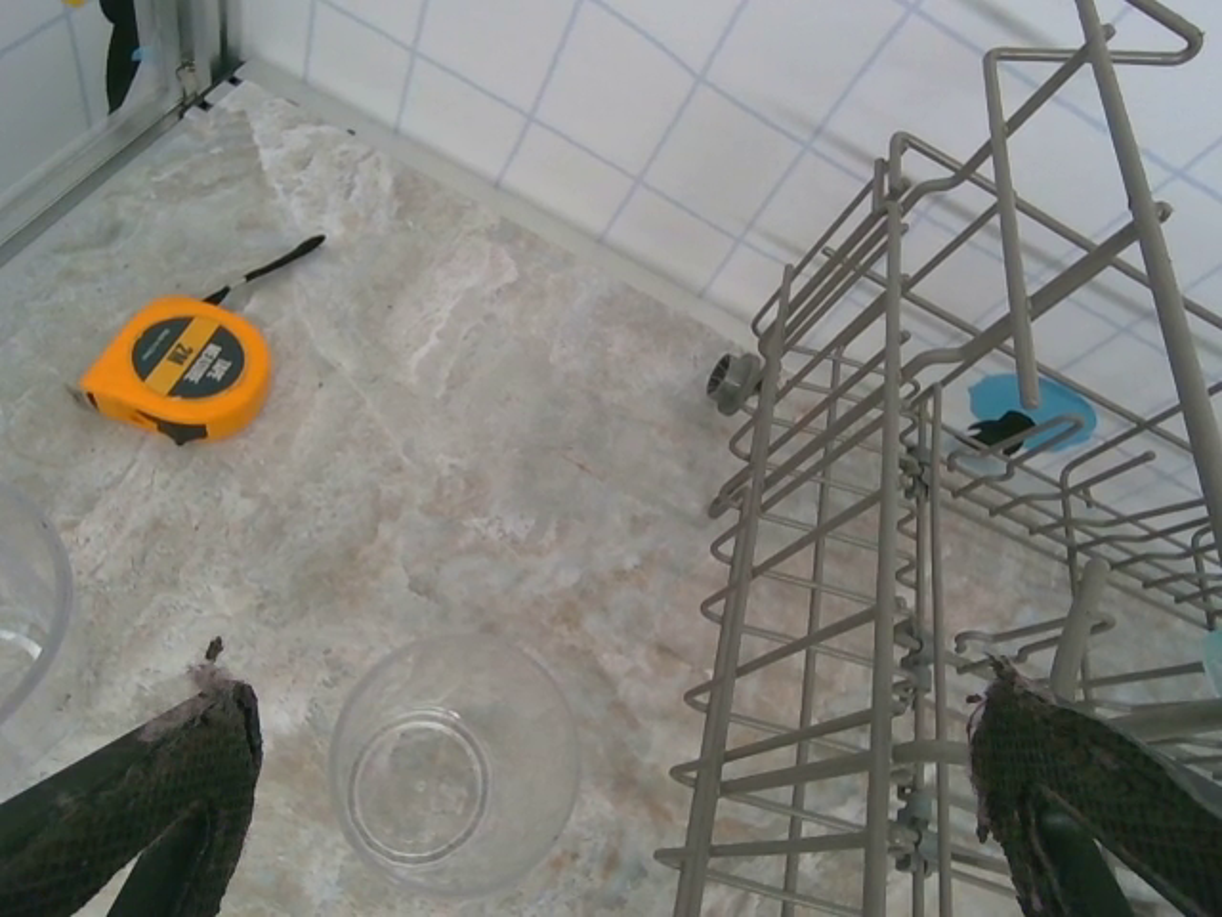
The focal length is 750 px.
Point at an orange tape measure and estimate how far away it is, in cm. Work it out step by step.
Location: (184, 373)
Endpoints: (191, 298), (242, 427)
Span in pixels = sqrt((242 - 191)^2 + (427 - 298)^2) = 139 px
Physical span ≈ 6.0 cm
Distance = focal length * physical span / span in pixels = 750 * 6.0 / 139 = 32.4 cm
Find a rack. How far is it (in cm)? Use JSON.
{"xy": [837, 768], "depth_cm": 18.9}
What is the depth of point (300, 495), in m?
0.315
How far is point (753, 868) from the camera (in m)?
0.310
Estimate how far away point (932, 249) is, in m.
0.430
